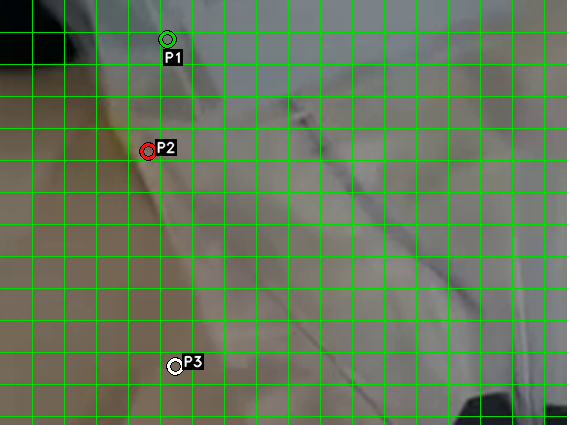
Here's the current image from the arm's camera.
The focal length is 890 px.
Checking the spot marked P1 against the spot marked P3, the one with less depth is the spot marked P3.
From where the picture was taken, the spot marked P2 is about 8.1 inches away.
